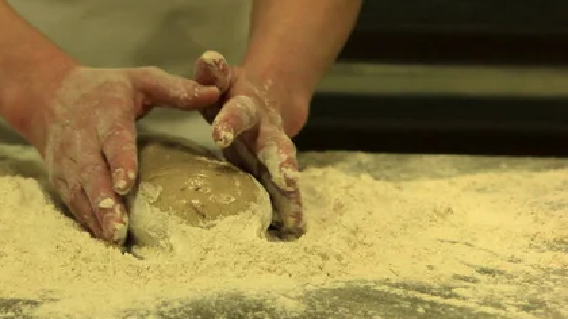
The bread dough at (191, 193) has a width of 12cm.
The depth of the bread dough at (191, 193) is 126cm.
